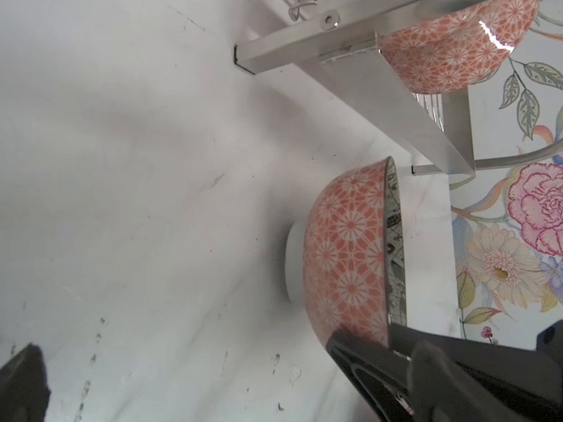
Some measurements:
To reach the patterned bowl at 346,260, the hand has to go right.
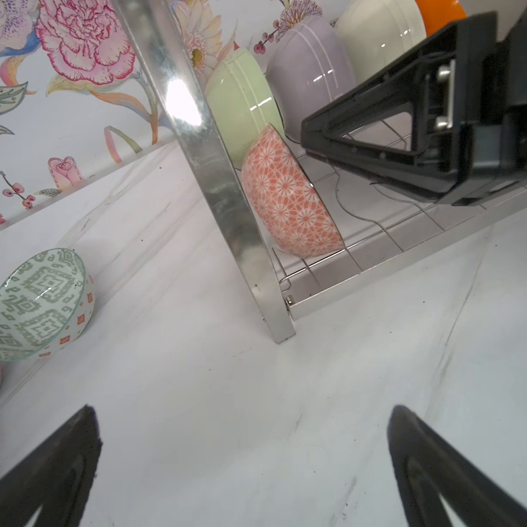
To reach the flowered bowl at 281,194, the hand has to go right.
